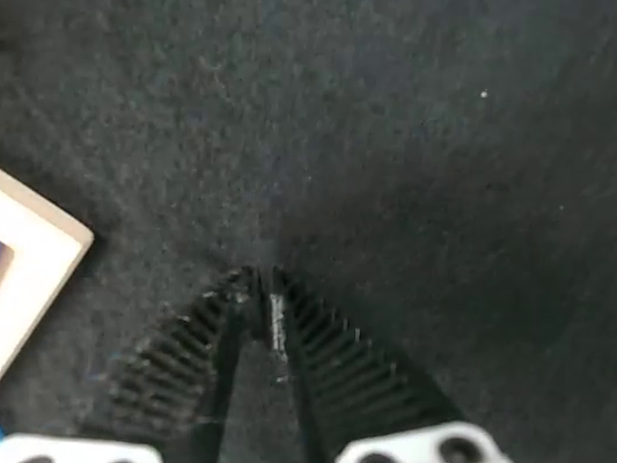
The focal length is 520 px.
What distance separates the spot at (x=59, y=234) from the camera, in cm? It's 11.7 centimetres away.
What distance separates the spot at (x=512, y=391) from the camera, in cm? It's 14.3 centimetres away.
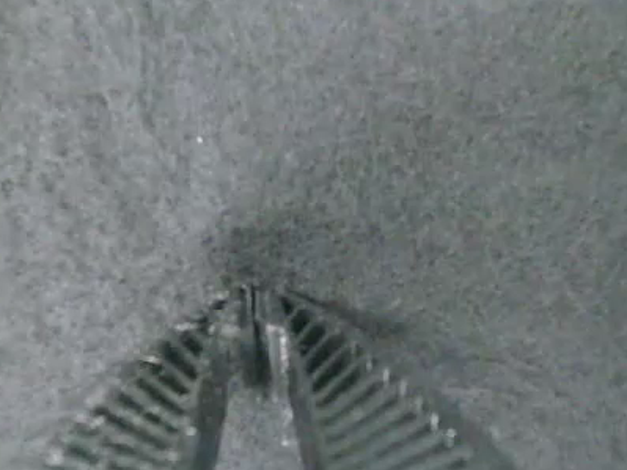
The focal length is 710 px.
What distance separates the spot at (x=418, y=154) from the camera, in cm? It's 12.4 centimetres away.
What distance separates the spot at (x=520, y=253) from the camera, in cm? It's 13.1 centimetres away.
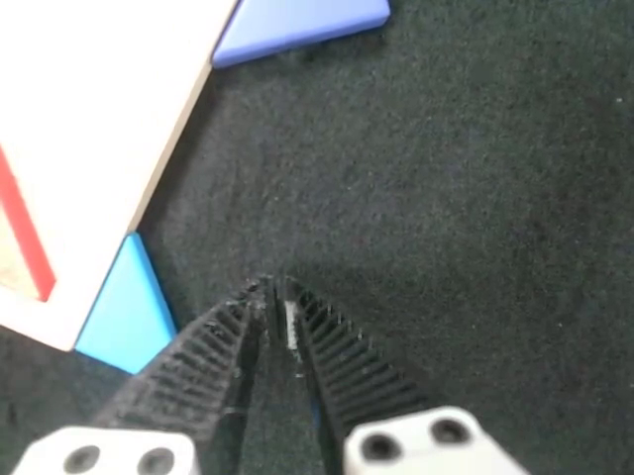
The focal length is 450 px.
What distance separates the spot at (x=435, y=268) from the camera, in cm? It's 13.5 centimetres away.
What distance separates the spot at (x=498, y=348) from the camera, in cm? It's 13.9 centimetres away.
